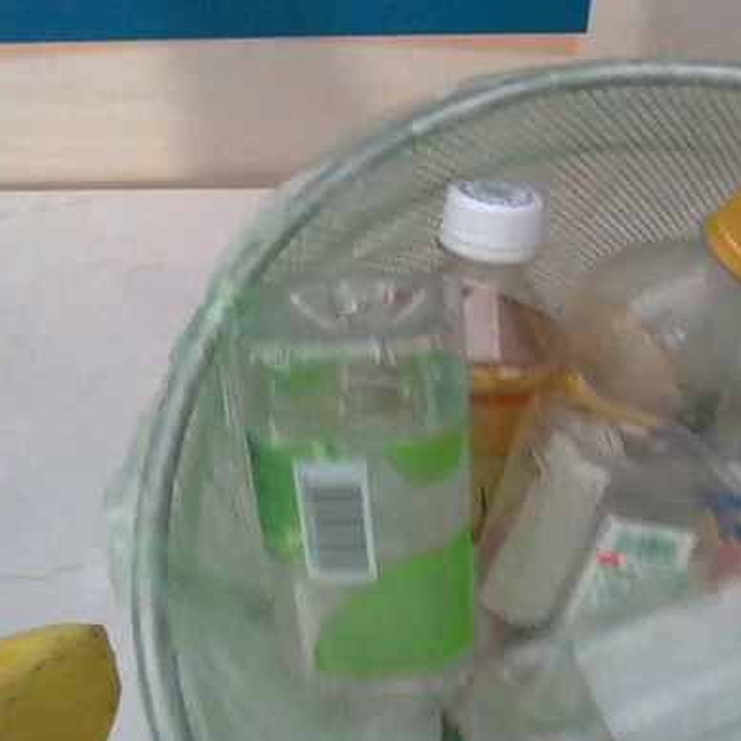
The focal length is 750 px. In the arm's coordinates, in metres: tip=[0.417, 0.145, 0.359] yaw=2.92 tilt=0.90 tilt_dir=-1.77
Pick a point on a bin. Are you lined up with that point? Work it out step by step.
Bin: at (667, 79)
Spot straight below the gripper: (488, 701)
Error right in the image ≈ 0.054 m
Error up in the image ≈ 0.170 m
Image right, in the arm's axes = (cos(yaw), sin(yaw)) = (cos(2.92), sin(2.92)) = (-0.976, 0.220)
Image up, in the arm's axes = (-sin(yaw), cos(yaw)) = (-0.220, -0.976)
Move = error right × image right + error up × image up = 0.054 × (-0.976, 0.220) + 0.170 × (-0.220, -0.976) = (-0.090, -0.154) m
Target = tip + move = (0.417, 0.145) + (-0.090, -0.154) = (0.327, -0.009) m
Distance to move = √((-0.090)² + (-0.154)²) = 0.178 m
Lined up (within 0.02 m)? 0.178 ≥ 0.02, so no
